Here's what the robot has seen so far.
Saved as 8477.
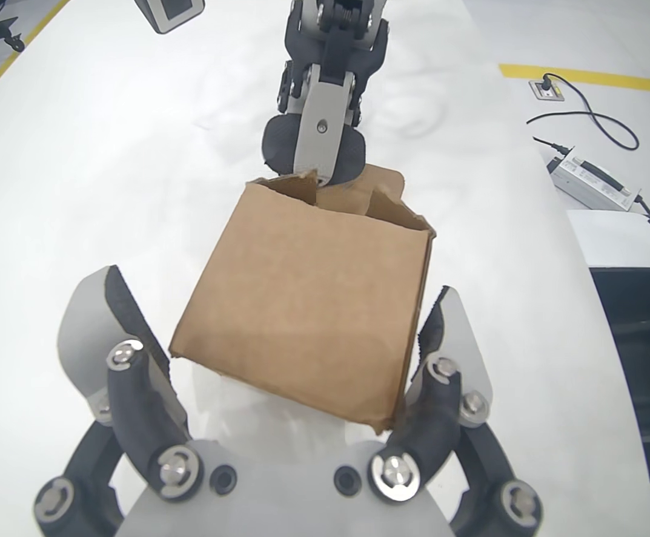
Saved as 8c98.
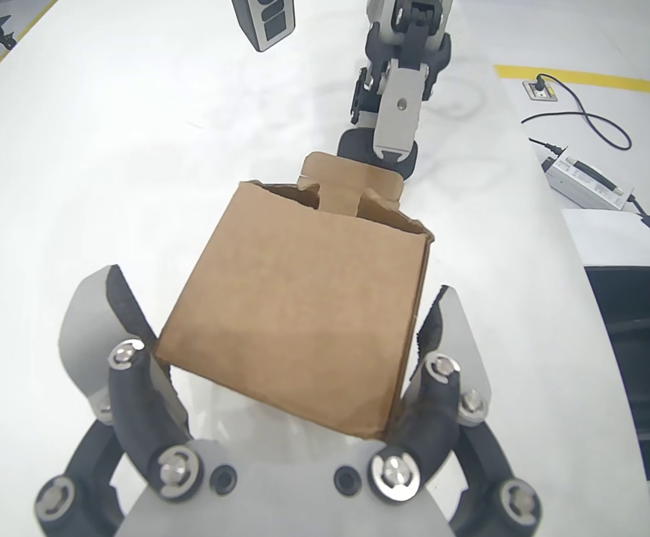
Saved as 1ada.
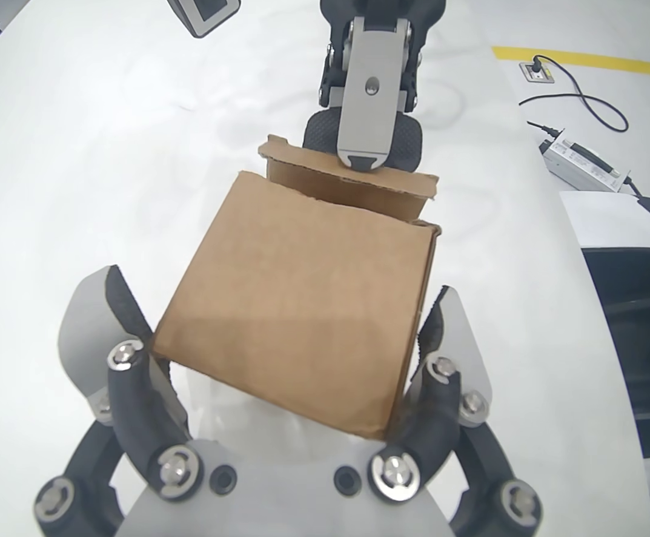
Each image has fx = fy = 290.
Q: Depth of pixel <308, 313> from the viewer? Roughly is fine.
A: 10 centimeters
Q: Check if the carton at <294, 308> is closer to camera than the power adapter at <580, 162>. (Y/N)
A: Y
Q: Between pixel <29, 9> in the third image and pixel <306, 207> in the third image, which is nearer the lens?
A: pixel <306, 207> in the third image
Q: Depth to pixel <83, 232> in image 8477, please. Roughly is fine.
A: 20 centimeters
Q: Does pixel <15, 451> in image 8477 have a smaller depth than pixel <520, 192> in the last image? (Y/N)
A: Y
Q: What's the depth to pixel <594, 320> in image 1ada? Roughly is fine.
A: 20 centimeters
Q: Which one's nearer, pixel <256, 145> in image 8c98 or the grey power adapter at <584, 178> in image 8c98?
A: pixel <256, 145> in image 8c98
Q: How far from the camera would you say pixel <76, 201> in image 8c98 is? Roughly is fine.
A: 21 centimeters
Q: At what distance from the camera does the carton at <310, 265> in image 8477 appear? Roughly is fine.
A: 11 centimeters
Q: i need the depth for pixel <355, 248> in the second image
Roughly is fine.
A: 11 centimeters
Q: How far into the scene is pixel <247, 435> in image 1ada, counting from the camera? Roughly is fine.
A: 15 centimeters
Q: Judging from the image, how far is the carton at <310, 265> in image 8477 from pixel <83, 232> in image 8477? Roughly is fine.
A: 20 centimeters
